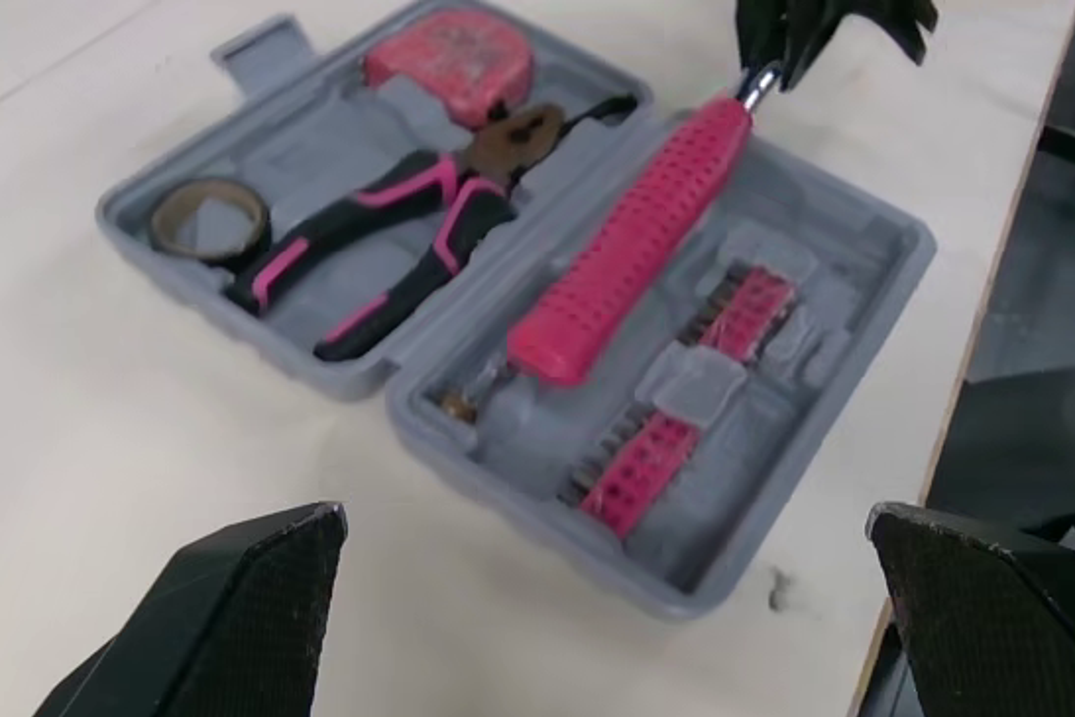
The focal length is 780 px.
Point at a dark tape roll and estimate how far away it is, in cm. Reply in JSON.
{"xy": [201, 213], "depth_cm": 27.9}
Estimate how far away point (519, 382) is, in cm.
25.6
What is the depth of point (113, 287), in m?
0.268
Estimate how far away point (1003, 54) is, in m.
0.414
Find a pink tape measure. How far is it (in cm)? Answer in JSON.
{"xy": [449, 44], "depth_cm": 32.8}
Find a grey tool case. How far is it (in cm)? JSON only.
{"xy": [792, 395], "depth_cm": 26.9}
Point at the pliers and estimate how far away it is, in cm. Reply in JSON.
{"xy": [368, 213], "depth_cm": 28.0}
